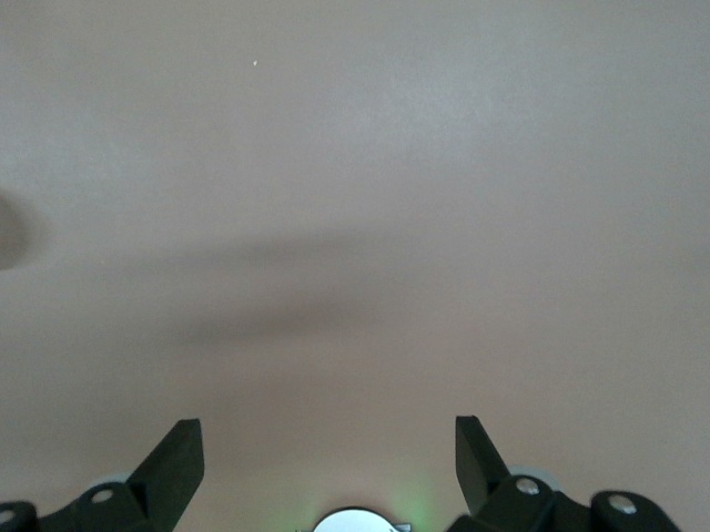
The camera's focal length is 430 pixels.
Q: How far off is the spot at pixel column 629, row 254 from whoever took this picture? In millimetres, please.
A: 580 millimetres.
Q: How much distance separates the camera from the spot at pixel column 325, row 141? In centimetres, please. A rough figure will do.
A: I'd estimate 56 centimetres.
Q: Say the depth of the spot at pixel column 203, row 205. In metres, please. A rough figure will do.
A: 0.58 metres.
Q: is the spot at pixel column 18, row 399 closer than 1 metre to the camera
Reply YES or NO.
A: YES
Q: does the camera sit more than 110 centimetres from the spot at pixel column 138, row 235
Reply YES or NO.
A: NO
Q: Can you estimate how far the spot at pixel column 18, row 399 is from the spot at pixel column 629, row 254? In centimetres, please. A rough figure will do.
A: Roughly 93 centimetres.
